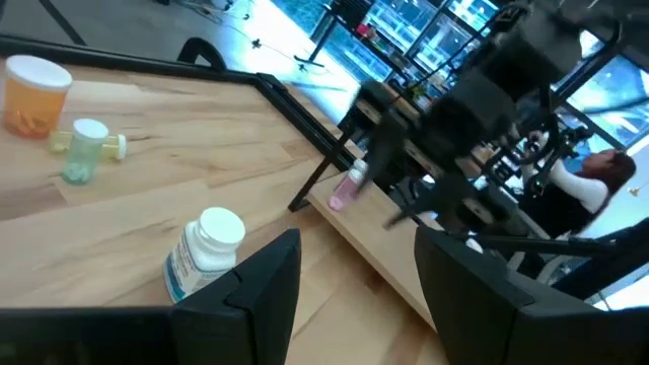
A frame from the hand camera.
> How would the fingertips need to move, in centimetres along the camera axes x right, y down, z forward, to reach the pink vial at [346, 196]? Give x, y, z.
1.6, -0.4, 35.5
